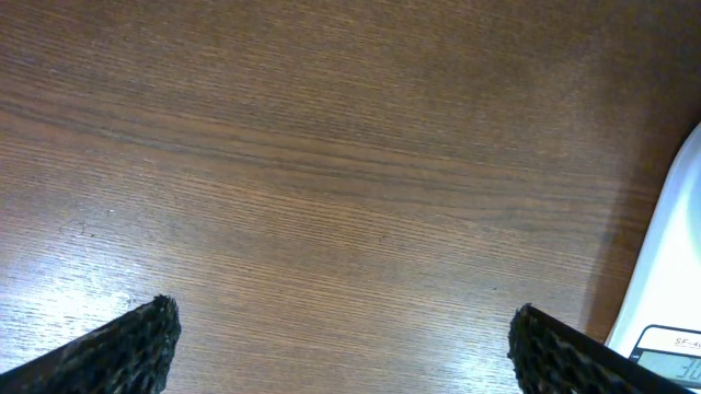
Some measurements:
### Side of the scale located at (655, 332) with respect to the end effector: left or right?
Right

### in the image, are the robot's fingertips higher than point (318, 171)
No

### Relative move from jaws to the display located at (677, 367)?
0.204 m to the right, 0.120 m down, 0.081 m forward

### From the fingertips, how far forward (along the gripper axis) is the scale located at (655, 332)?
About 0.085 m

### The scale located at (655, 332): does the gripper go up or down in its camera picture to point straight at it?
Down

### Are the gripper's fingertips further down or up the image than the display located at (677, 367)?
Up

